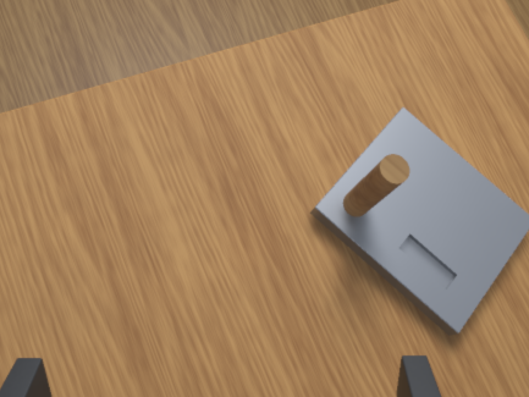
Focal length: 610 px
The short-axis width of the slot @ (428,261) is 13 mm.
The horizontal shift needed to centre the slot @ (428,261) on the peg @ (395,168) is 60 mm.
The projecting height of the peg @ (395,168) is 68 mm.
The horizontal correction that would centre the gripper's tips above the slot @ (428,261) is 178 mm.
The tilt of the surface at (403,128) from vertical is 90 deg.
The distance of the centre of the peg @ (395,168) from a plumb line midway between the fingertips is 160 mm.
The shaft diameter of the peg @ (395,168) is 17 mm.
